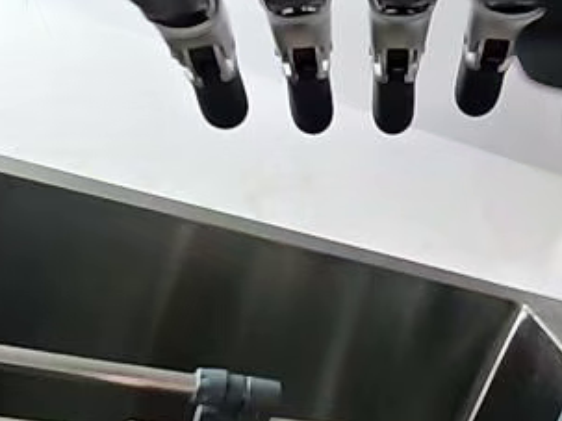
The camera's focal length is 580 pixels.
* **farther object (the surface at (145, 138) | the surface at (477, 99)):** The surface at (145, 138)
* **depth order the surface at (293, 149) vs the surface at (281, 28) - farther:** The surface at (293, 149)
* **farther of the surface at (123, 147) and the surface at (299, 23):** The surface at (123, 147)
* **depth at the surface at (485, 39):** 15.6 centimetres
* **Euclidean the surface at (145, 138)–the surface at (477, 99):** 38.0 centimetres
